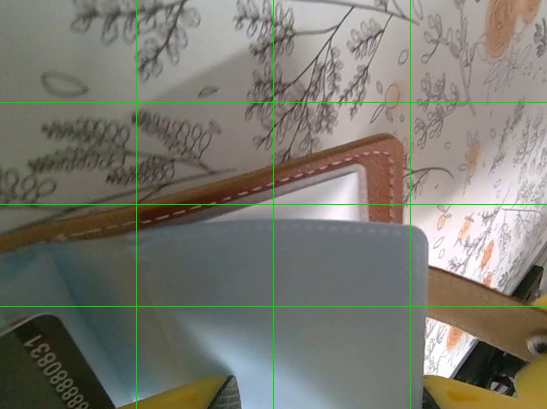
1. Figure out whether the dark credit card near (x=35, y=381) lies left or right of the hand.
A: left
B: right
A
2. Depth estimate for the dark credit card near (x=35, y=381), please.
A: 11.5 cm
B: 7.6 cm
B
